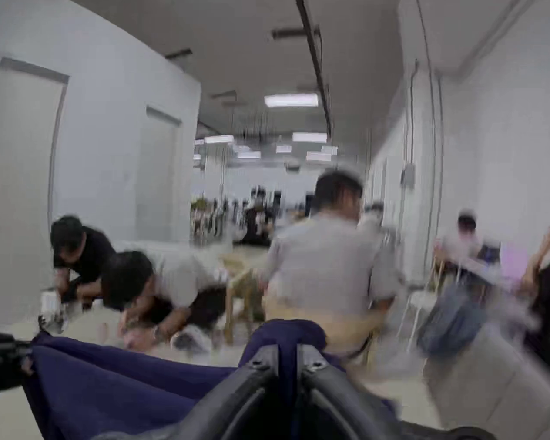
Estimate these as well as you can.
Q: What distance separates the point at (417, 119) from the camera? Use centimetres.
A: Approximately 308.2 centimetres.
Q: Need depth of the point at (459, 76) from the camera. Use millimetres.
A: About 2431 millimetres from the camera.
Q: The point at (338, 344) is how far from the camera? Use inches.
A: Looks like 35.9 inches.
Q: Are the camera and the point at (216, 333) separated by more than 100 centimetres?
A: yes
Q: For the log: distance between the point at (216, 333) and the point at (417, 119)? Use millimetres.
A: roughly 3706 millimetres
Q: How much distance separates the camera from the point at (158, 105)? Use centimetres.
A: 316.1 centimetres or so.
